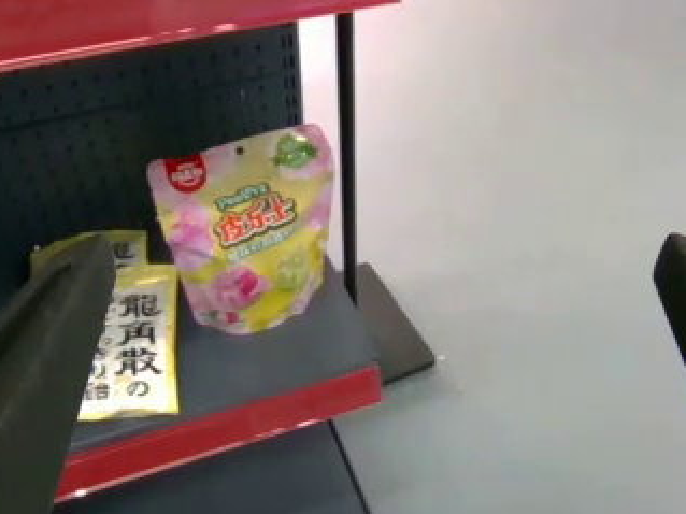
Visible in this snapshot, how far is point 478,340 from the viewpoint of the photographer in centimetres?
138.8

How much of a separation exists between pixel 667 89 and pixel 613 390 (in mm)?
1053

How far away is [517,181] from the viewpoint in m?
1.711

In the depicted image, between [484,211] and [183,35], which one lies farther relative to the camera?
[484,211]

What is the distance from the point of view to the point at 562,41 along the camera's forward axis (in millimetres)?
2117

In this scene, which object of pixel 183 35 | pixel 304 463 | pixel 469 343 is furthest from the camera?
pixel 469 343

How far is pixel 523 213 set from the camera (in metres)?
1.639

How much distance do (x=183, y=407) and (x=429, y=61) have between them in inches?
61.84

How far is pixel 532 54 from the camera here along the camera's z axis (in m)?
2.067

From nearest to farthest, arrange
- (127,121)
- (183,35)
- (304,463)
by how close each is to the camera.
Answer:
(183,35) < (127,121) < (304,463)

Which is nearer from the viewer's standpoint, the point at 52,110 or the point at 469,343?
the point at 52,110

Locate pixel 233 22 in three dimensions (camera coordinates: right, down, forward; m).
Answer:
(-0.062, -0.134, 0.412)

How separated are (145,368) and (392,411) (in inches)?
26.13

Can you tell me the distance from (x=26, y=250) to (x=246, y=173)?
0.348m

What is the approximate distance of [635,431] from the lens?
1261 mm

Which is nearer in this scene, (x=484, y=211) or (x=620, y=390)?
(x=620, y=390)

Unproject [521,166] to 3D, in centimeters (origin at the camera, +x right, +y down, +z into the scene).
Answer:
(43.7, -21.7, 174.8)

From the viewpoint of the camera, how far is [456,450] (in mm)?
1216

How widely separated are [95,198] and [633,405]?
1.005 metres

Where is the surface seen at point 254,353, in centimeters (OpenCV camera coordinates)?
(-9.0, 10.1, 73.0)

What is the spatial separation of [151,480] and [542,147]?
1.249 metres

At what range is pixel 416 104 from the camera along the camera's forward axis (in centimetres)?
189.5

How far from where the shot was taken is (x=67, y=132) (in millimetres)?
769
